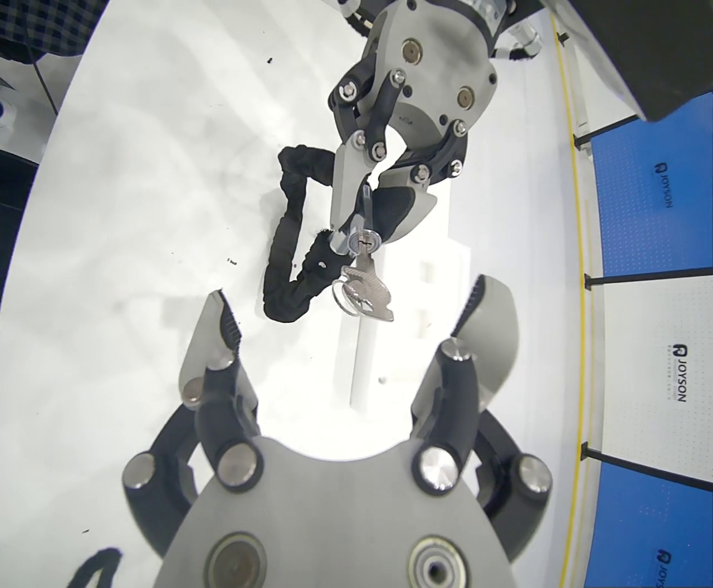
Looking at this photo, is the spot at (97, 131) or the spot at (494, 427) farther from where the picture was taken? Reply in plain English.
Between the spot at (97, 131) and the spot at (494, 427), the one lying at greater depth is the spot at (97, 131).

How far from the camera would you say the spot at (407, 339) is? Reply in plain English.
Seen from the camera, the spot at (407, 339) lies at a depth of 16.9 in.

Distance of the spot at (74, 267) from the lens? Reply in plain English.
The estimated depth of the spot at (74, 267) from the camera is 10.4 in.

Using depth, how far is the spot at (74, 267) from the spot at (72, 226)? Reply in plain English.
The spot at (72, 226) lies at a distance from the spot at (74, 267) of about 1.7 in.

